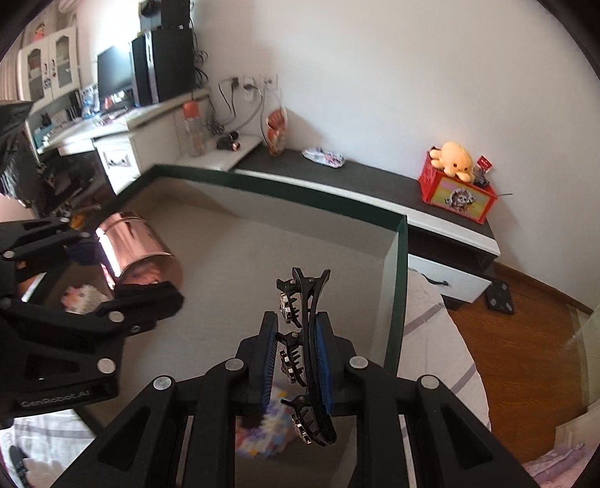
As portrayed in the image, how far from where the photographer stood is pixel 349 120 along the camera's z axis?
3.146 feet

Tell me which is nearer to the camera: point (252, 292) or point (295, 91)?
point (252, 292)

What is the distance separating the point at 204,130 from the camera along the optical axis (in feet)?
3.15

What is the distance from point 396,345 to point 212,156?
106.1 centimetres

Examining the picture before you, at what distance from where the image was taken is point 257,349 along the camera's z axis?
3.22 inches

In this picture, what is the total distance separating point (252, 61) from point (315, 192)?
107.1cm

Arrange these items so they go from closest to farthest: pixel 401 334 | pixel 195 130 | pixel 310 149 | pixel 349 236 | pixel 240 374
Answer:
1. pixel 240 374
2. pixel 401 334
3. pixel 349 236
4. pixel 195 130
5. pixel 310 149

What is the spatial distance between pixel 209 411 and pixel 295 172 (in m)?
0.97

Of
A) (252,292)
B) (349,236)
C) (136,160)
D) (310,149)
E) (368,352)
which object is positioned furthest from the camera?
(310,149)

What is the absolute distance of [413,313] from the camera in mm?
182

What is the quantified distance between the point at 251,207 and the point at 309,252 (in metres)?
0.07

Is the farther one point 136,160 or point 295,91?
point 295,91

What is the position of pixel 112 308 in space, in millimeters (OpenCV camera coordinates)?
(-86, 28, 80)

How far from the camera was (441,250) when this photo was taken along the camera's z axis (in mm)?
852

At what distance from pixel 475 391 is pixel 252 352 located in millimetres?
190

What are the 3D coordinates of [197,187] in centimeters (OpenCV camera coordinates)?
(-11.1, -6.4, 23.9)

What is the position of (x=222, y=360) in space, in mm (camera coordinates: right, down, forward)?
(-54, 81, 146)

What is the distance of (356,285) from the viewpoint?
200mm

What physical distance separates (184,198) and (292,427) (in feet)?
0.84

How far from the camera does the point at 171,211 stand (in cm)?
25.4

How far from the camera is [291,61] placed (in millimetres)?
827

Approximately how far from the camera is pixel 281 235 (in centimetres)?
23.6

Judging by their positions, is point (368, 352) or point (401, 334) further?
point (368, 352)
